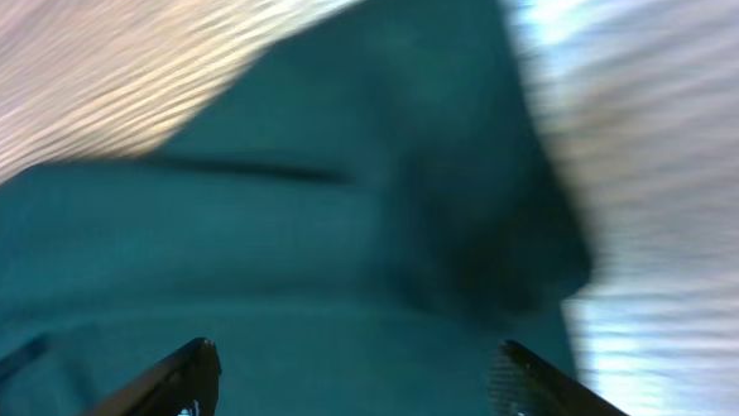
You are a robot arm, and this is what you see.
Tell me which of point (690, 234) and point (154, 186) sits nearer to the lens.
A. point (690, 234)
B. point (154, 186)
A. point (690, 234)
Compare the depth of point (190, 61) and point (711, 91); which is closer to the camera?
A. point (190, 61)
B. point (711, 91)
B. point (711, 91)
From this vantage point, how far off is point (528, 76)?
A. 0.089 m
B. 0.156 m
B. 0.156 m
